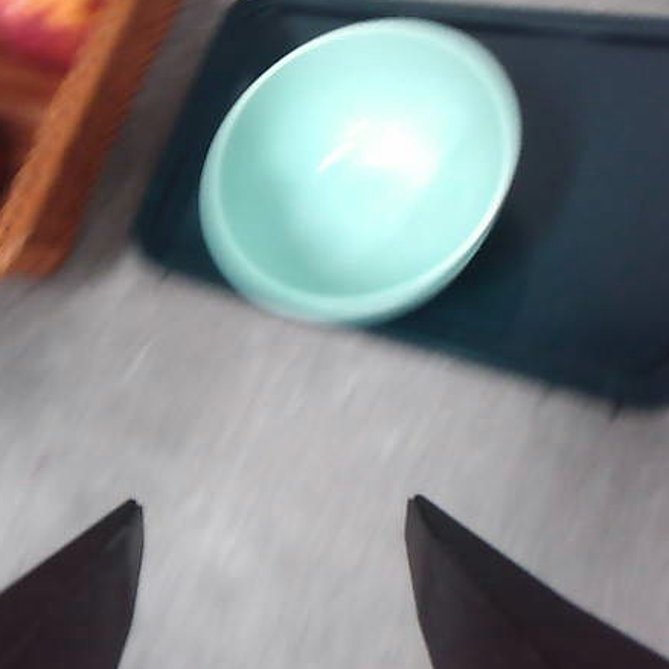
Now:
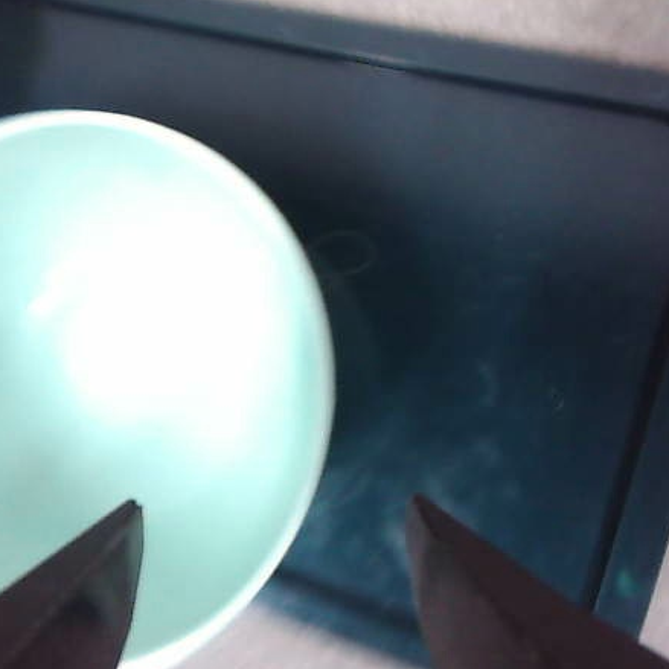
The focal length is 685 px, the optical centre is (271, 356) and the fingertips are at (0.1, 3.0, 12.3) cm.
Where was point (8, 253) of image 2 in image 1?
[305, 129]
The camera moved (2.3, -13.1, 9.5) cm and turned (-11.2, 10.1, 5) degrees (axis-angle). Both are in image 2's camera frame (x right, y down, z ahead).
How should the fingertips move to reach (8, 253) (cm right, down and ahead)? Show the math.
Match in image 1: (305, 129)
Lens distortion: small
With the camera's turn undone = (305, 129) rotated by (11.2, -10.1, -5) degrees = (153, -32)
Parallax in y = -32 - 253 = -285 px
Pixels from centre = -32 - 356 = -388 px
Depth = (focal length * move down - pixels from centre * move ahead) / parallax = (685 * (-13.1) - (-388) * 9.5) / (-285) = (-8973.5 - (-3686)) / (-285) = -5287.5 / (-285) = 18.6 cm
Right of the camera = (x - centre x) * depth / focal length = (8 - 271) * 18.6 / 685 = -7.1 cm
Down from the camera = (y - centre y) * depth / focal length = (253 - 356) * 18.6 / 685 = -2.8 cm
Offset = (right, down, depth) - fingertips = (-7.1, -2.8, 18.6) - (0.1, 3.0, 12.3) = (-7.2, -5.8, 6.3) cm
Between the fingers? no
